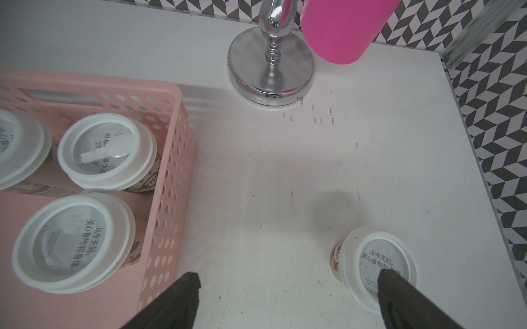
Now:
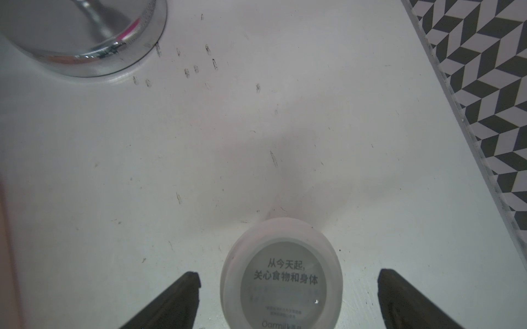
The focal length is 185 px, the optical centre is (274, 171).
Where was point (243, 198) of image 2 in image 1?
[332, 213]
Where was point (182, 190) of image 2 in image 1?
[295, 191]
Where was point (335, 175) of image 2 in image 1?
[399, 224]
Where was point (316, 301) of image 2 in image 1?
hidden
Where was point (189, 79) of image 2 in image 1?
[315, 125]
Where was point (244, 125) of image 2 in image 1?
[343, 166]
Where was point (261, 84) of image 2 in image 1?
[360, 144]
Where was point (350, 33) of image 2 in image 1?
[426, 133]
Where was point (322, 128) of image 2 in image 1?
[395, 188]
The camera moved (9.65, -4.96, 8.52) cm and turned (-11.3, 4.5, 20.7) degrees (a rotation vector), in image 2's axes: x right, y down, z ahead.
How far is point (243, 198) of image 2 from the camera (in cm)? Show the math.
Same point in image 1: (332, 213)
Lens distortion: small
Corrected for the turn = (332, 213) rotated by (11.3, -4.5, -20.7) degrees = (320, 156)
Shift in x = 320 − 243 = 77 px
Pixels from centre = 320 − 274 = 46 px
Depth = (focal length × move right − pixels from centre × move ahead) ÷ shift = (185 × 9.65 − 46 × 8.52) ÷ 77 = (1785.25 − 391.92) ÷ 77 = 1393.33 ÷ 77 = 18.1 cm
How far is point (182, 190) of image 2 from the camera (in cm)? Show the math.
Same point in image 1: (295, 191)
Lens distortion: small
Corrected for the turn = (295, 191) rotated by (11.3, -4.5, -20.7) degrees = (280, 149)
Shift in x = 280 − 182 = 98 px
Pixels from centre = 280 − 274 = 6 px
Depth = (focal length × move right − pixels from centre × move ahead) ÷ shift = (185 × 9.65 − 6 × 8.52) ÷ 98 = (1785.25 − 51.12) ÷ 98 = 1734.13 ÷ 98 = 17.7 cm
